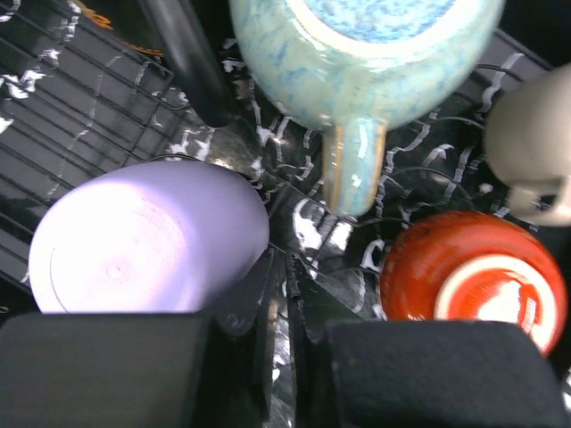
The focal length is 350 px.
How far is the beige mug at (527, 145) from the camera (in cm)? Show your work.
Real size ≈ 7.2 cm
Endpoints: (527, 82), (527, 221)
Size in the image = 221 − 82 = 139 px
Distance = focal length × real size / size in the image = 350 × 7.2 / 139 = 18.1 cm
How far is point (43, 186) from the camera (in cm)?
22.7
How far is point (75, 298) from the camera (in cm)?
10.5
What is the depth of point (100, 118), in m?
0.224
